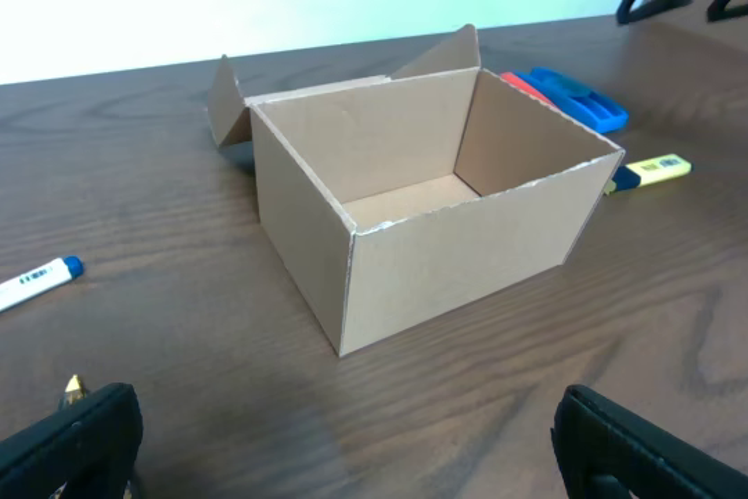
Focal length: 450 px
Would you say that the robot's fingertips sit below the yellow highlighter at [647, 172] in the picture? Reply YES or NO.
YES.
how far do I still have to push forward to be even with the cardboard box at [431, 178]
Estimated 32.6 cm.
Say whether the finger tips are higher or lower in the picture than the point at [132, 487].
In the picture, the finger tips appear higher than the point at [132, 487].
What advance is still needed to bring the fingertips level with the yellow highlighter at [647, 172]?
33.4 cm along the approach axis.
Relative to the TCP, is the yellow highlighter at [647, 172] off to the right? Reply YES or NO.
YES
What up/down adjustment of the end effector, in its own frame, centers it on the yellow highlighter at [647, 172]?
Go 4.5 cm down.
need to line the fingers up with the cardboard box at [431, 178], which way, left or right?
My answer: right.
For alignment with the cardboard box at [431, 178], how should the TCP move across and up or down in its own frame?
You'd move 8.0 cm right and 4.9 cm down.
